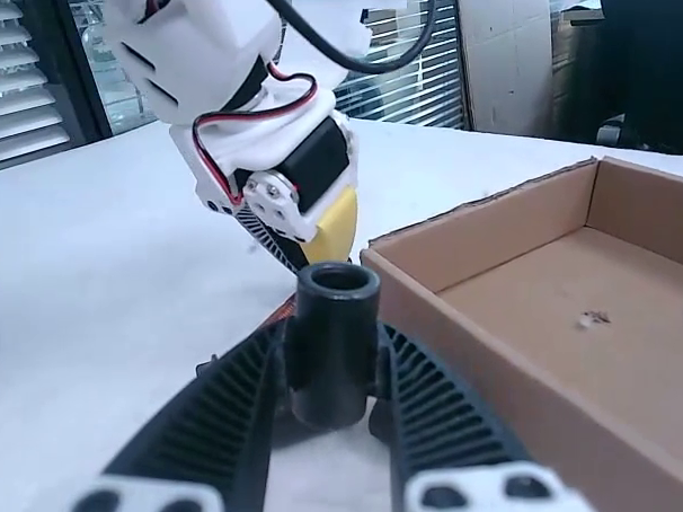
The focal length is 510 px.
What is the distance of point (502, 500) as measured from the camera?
70 millimetres

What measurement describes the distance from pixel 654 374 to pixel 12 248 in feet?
1.327

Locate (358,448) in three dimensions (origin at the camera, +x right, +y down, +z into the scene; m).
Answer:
(0.006, 0.070, 0.185)

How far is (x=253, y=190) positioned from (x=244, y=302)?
10.7cm

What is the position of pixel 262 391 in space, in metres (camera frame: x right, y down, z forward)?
(-0.015, 0.026, 0.099)

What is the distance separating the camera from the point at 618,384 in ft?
0.646

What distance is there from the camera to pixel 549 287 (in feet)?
0.843

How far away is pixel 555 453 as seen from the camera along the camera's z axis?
0.153m

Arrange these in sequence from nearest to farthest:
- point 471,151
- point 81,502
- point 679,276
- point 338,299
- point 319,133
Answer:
point 81,502 → point 338,299 → point 319,133 → point 679,276 → point 471,151

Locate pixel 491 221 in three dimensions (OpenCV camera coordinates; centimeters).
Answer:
(7.5, -1.7, 25.1)

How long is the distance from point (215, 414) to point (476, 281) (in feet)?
0.636

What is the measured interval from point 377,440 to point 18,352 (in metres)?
0.191

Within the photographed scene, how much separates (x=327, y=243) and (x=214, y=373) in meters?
0.112

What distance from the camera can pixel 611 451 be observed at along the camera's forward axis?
135 millimetres

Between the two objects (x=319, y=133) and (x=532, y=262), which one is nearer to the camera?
(x=319, y=133)

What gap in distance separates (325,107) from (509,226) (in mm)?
123

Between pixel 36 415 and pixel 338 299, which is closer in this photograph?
pixel 338 299

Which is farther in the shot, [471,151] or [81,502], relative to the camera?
[471,151]

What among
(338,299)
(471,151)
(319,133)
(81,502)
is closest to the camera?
(81,502)

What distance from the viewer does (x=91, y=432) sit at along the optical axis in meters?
0.207

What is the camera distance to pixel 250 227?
221mm

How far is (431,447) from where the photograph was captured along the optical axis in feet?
0.273

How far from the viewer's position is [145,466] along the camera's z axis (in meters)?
0.080
